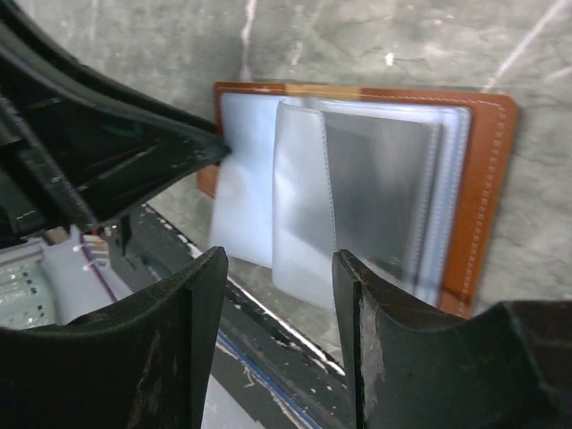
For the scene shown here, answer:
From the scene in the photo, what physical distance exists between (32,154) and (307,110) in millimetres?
118

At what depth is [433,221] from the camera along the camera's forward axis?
13.5 centimetres

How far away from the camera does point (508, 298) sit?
0.13 m

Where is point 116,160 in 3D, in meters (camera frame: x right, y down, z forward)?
(-0.087, -0.026, 0.173)

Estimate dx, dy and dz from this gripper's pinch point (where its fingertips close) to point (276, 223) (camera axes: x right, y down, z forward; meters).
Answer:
(-0.005, -0.011, 0.036)

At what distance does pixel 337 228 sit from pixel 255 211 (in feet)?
0.18

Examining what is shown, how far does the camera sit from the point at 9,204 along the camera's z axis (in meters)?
0.15

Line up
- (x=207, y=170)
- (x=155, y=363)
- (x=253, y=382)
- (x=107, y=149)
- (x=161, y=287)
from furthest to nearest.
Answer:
(x=253, y=382) > (x=207, y=170) > (x=107, y=149) > (x=161, y=287) > (x=155, y=363)

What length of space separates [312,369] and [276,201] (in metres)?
0.12

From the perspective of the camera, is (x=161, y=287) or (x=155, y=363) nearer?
(x=155, y=363)

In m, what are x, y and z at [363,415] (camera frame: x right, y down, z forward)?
(0.019, 0.054, 0.092)

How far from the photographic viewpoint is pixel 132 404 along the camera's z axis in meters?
0.07

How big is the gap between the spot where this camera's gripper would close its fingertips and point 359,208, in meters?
0.04

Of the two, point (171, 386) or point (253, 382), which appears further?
point (253, 382)

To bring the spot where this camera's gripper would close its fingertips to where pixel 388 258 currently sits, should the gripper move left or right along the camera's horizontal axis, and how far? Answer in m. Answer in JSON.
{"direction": "right", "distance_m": 0.044}

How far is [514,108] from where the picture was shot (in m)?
0.11

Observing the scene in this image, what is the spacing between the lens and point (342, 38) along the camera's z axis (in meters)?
0.15

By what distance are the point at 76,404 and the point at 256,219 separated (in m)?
0.15

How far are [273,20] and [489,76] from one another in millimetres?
104

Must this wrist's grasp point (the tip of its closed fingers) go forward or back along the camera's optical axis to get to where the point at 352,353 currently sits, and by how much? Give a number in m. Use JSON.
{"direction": "back", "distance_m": 0.044}

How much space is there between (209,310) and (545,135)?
0.13m

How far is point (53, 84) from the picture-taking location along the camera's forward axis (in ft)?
0.45

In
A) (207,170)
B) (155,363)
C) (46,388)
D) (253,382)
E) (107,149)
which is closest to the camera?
(46,388)

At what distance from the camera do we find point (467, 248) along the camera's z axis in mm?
133

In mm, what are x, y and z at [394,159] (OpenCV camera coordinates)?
(40, -21, 139)

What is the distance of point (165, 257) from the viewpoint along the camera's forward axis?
317 mm

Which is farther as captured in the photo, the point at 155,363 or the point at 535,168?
the point at 535,168
